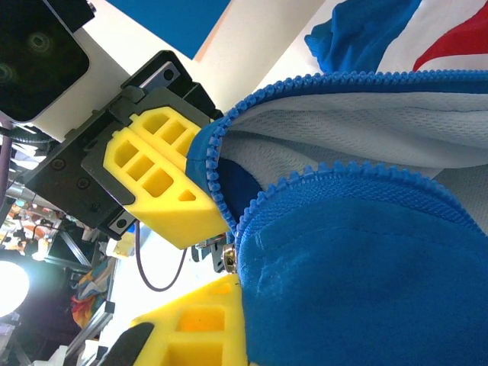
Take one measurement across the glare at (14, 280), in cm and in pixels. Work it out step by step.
True size: about 11.1 cm
Edge pixels: (14, 264), (14, 309)
Apparent size = 309 - 264 = 45 px
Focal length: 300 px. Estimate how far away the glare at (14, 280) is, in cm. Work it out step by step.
Depth = focal length * true size / apparent size = 300 * 11.1 / 45 = 74.0 cm
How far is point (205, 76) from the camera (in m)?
0.674
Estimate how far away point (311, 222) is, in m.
0.061
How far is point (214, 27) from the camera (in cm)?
61.5
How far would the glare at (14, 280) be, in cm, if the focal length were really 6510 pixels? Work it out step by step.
Depth = focal length * true size / apparent size = 6510 * 11.1 / 45 = 1605.8 cm
